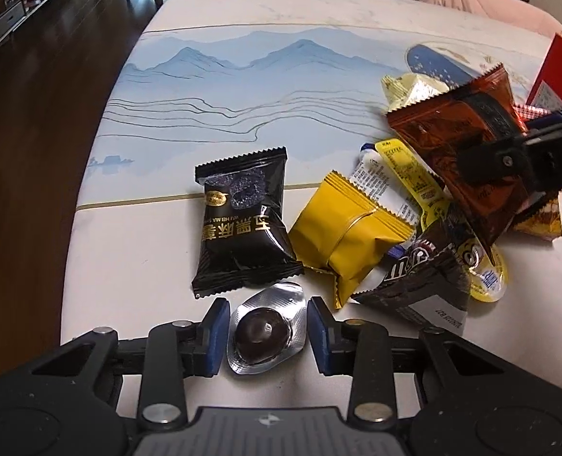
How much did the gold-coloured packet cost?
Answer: The photo gives no way to tell what the gold-coloured packet cost.
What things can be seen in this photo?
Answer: Several small wrapped packets in black, gold, yellow, coppery orange and silver lie on a pale surface with a mountain picture, with black gripper parts at the edges.
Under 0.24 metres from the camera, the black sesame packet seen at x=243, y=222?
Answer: yes
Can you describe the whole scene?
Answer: A group of small, shiny packets is scattered on a pale surface decorated with blue mountains and wavy lines. Black gripper parts reach in from the bottom and the right, and a small silvery packet with a dark round shape on it sits between the lower ones. A dark brown area runs along the left side.
